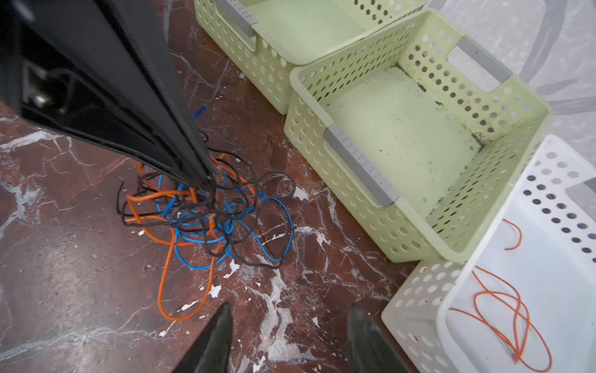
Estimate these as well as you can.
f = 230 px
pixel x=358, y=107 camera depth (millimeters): 338
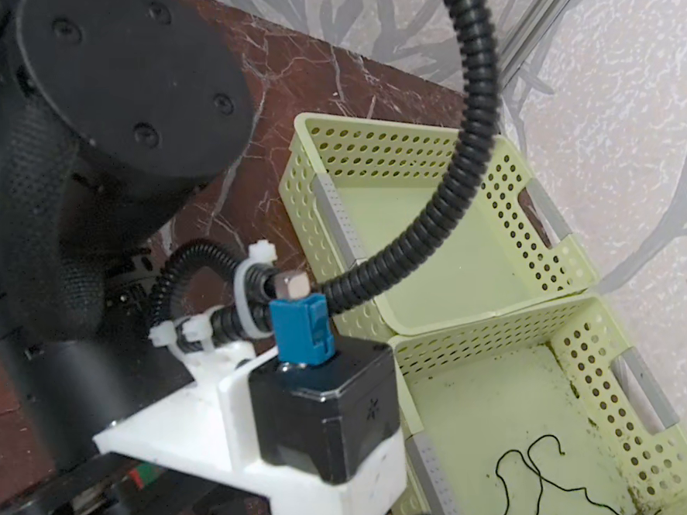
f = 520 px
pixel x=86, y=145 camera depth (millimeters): 126
